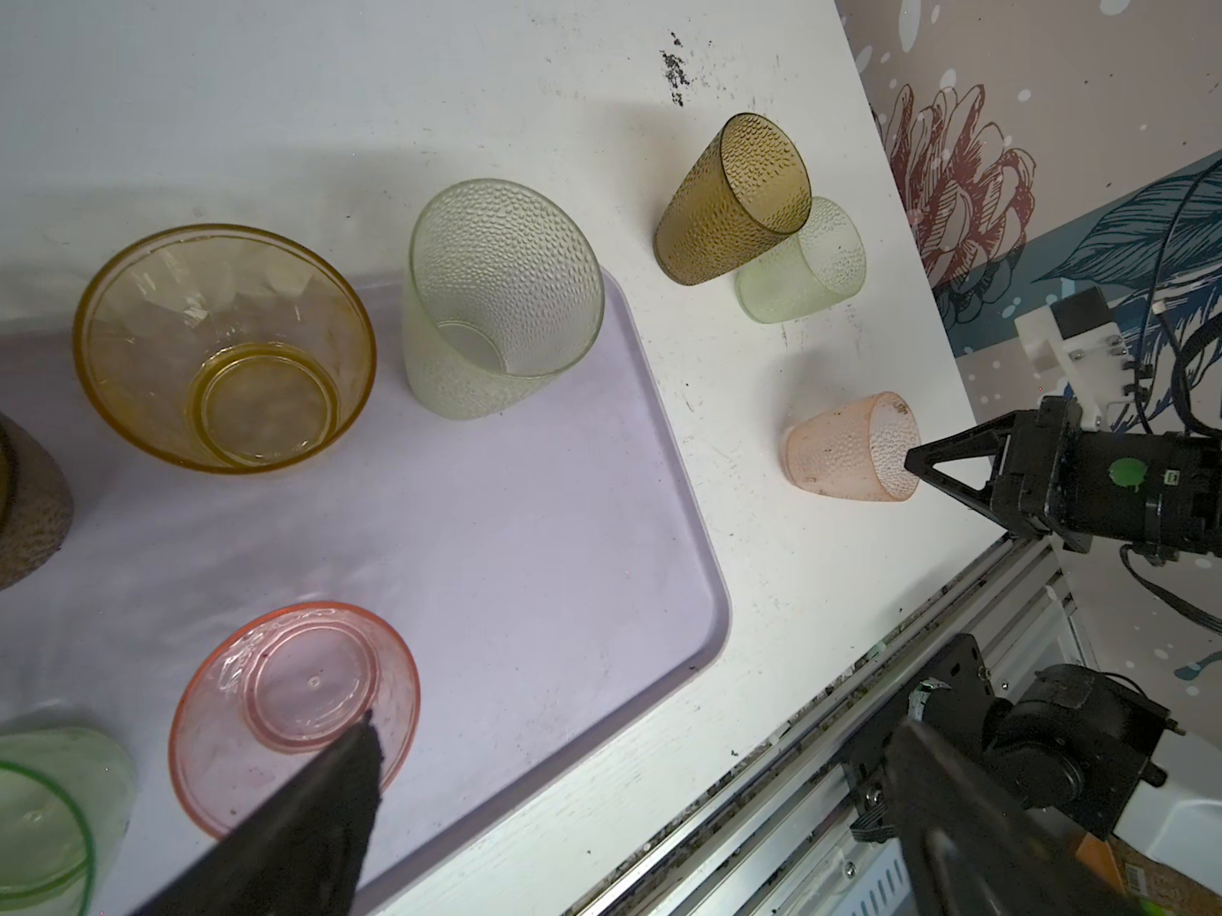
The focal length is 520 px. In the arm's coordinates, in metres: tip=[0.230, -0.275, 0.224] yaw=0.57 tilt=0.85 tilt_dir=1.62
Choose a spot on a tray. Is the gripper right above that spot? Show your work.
Tray: pixel (510, 533)
Going straight down, the gripper lands at: (428, 647)
Offset right in the image ≈ 0.040 m
Offset up in the image ≈ 0.056 m
Image right, in the arm's axes = (cos(yaw), sin(yaw)) = (cos(0.57), sin(0.57)) = (0.842, 0.540)
Image up, in the arm's axes = (-sin(yaw), cos(yaw)) = (-0.540, 0.842)
Move = offset right × image right + offset up × image up = 0.040 × (0.842, 0.540) + 0.056 × (-0.540, 0.842) = (0.003, 0.069) m
New position = tip + move = (0.230, -0.275) + (0.003, 0.069) = (0.233, -0.206) m
Distance to move = √(0.003² + 0.069²) = 0.069 m
Lined up (within 0.02 m)? 0.069 ≥ 0.02, so no
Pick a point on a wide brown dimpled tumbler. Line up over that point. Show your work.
Wide brown dimpled tumbler: pixel (736, 203)
Going straight down, the gripper lands at: (428, 647)
Offset right in the image ≈ 0.136 m
Offset up in the image ≈ 0.233 m
Image right, in the arm's axes = (cos(yaw), sin(yaw)) = (cos(0.57), sin(0.57)) = (0.842, 0.540)
Image up, in the arm's axes = (-sin(yaw), cos(yaw)) = (-0.540, 0.842)
Move = offset right × image right + offset up × image up = 0.136 × (0.842, 0.540) + 0.233 × (-0.540, 0.842) = (-0.011, 0.270) m
New position = tip + move = (0.230, -0.275) + (-0.011, 0.270) = (0.219, -0.005) m
Distance to move = √((-0.011)² + 0.270²) = 0.270 m
Lined up before the move (within 0.02 m)? 0.270 ≥ 0.02, so no
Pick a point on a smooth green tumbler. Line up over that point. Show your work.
Smooth green tumbler: pixel (807, 274)
Going straight down, the gripper lands at: (428, 647)
Offset right in the image ≈ 0.215 m
Offset up in the image ≈ 0.223 m
Image right, in the arm's axes = (cos(yaw), sin(yaw)) = (cos(0.57), sin(0.57)) = (0.842, 0.540)
Image up, in the arm's axes = (-sin(yaw), cos(yaw)) = (-0.540, 0.842)
Move = offset right × image right + offset up × image up = 0.215 × (0.842, 0.540) + 0.223 × (-0.540, 0.842) = (0.061, 0.304) m
New position = tip + move = (0.230, -0.275) + (0.061, 0.304) = (0.291, 0.029) m
Distance to move = √(0.061² + 0.304²) = 0.310 m
Lined up before the move (within 0.02 m)? 0.310 ≥ 0.02, so no
